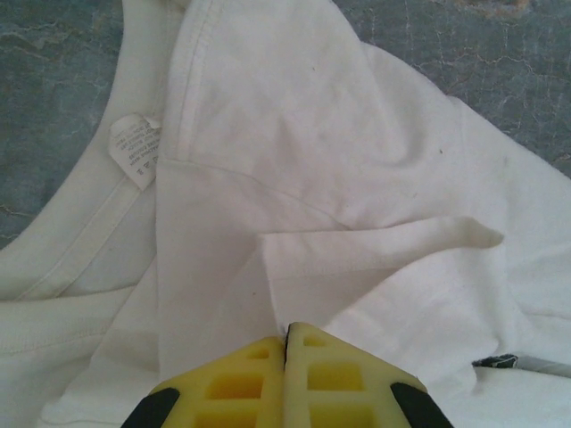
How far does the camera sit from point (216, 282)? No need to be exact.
Approx. 163 millimeters
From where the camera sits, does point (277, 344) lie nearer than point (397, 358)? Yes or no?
Yes
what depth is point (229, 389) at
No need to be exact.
Approx. 69 millimeters
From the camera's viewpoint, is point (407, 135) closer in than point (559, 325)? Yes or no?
Yes
